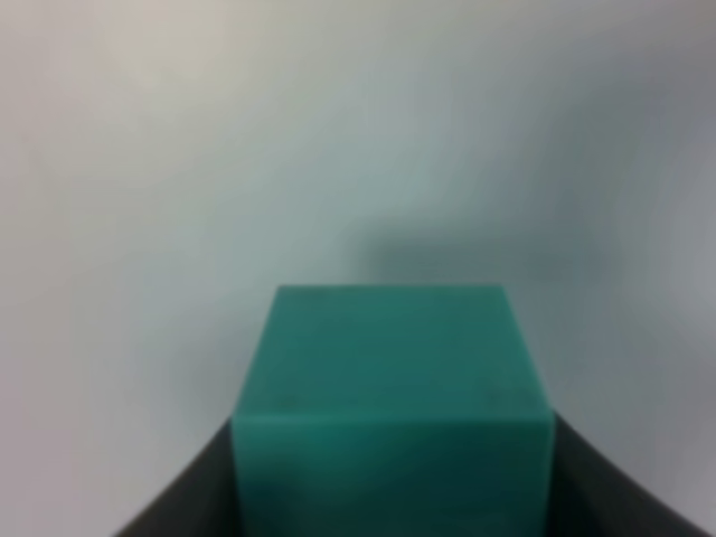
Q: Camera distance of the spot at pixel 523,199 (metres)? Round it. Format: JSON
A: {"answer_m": 0.16}
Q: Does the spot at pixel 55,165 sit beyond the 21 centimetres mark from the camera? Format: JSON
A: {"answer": false}
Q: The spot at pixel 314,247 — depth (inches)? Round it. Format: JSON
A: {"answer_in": 6}
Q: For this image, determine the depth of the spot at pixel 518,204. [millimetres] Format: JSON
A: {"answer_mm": 162}
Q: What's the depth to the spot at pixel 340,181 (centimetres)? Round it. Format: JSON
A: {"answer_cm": 16}
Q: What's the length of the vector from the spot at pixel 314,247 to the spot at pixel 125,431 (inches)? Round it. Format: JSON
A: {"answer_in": 3}
